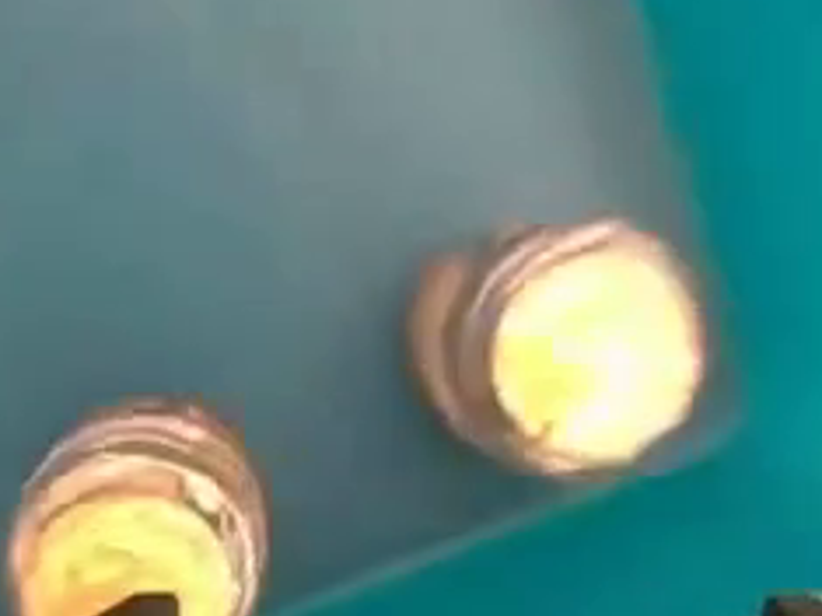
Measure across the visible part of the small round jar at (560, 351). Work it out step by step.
Real span ≈ 3.7 cm
Edges: (545, 230), (575, 473)
Span in the image = √((575 - 545)² + (473 - 230)²) = 245 px
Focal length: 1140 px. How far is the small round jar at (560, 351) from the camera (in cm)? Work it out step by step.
Distance from the camera = focal length · real span / span in the image = 1140 · 3.7 / 245 = 17.2 cm
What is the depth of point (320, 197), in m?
0.220
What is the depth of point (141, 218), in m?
0.217
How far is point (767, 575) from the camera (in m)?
0.175
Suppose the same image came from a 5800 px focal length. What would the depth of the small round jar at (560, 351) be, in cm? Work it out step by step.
Distance from the camera = focal length · real span / span in the image = 5800 · 3.7 / 245 = 87.6 cm
